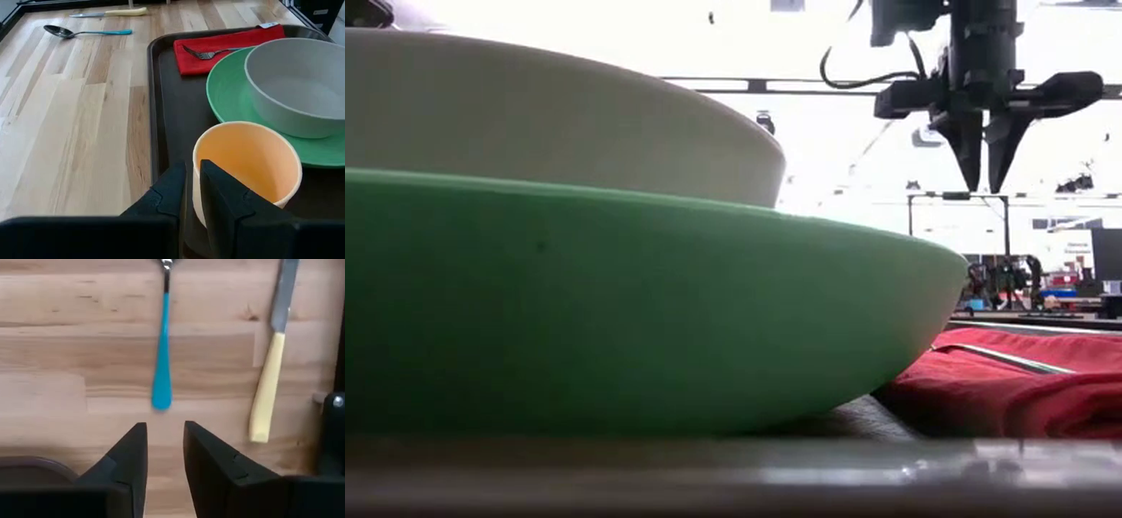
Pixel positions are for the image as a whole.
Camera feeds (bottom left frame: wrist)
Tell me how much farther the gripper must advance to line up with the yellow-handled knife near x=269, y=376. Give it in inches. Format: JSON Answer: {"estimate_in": 5.6}
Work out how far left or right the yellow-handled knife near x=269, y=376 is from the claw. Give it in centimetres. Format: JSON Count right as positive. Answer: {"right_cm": 11.7}
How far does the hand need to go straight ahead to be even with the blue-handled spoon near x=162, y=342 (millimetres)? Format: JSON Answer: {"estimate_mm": 151}
